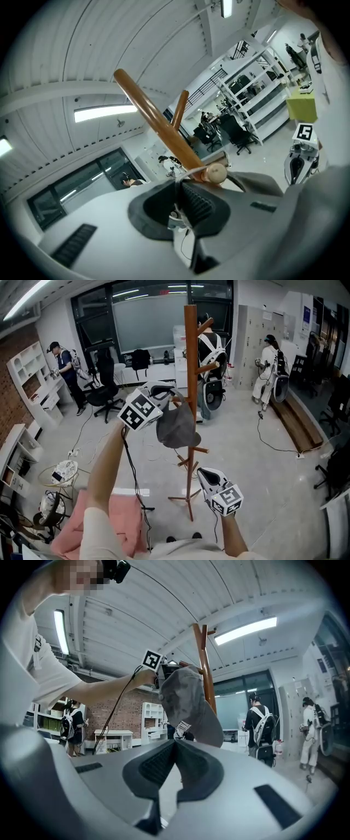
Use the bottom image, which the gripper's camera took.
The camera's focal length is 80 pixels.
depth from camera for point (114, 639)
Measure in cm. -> approx. 128 centimeters
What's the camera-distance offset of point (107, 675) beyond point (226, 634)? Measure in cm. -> approx. 118 centimeters
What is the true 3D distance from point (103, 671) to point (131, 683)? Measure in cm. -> approx. 332 centimeters
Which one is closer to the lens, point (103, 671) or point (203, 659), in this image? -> point (203, 659)
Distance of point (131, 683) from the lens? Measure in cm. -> approx. 31 centimeters
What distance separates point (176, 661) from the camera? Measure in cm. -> approx. 220 centimeters
